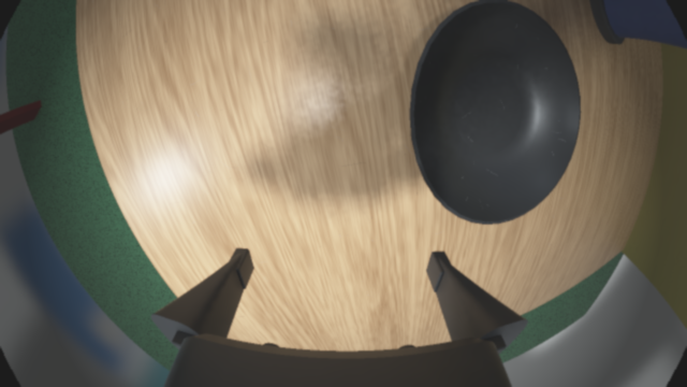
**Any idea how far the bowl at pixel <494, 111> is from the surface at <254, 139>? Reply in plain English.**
Somewhere around 21.1 cm.

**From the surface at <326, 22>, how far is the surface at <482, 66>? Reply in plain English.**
It's about 13.2 cm.

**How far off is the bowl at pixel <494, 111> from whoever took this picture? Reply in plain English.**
About 17.0 cm.

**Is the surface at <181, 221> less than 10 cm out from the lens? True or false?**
False.

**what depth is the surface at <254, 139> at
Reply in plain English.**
The depth is 18.2 cm.

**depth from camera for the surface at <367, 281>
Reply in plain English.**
I'd say 25.7 cm.

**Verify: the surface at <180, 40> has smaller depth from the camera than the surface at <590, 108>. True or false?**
True.

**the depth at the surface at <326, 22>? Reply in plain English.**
Somewhere near 14.3 cm.

